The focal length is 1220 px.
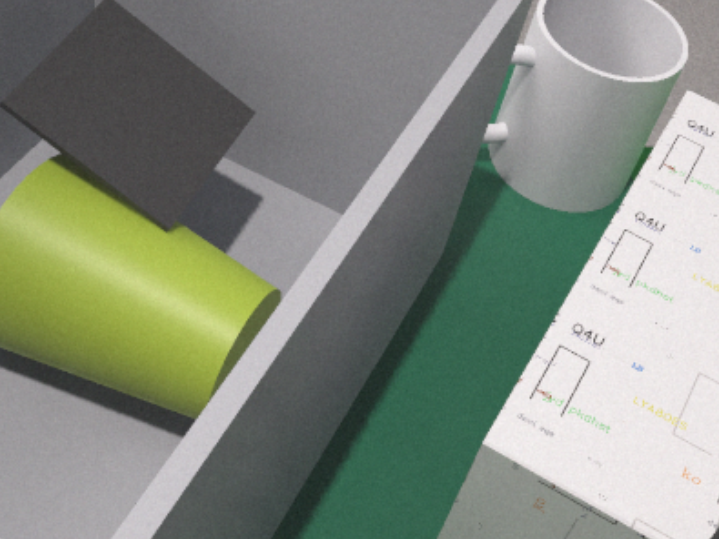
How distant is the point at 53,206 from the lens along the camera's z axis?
453 mm

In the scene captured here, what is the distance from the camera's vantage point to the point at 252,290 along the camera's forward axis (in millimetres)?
458

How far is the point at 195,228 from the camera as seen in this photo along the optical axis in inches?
22.22

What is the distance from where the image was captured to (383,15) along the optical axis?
49.7cm

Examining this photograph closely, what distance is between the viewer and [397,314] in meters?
0.527

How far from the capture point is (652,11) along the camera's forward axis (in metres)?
0.600

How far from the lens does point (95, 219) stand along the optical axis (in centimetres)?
45.4

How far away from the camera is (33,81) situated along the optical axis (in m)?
0.458
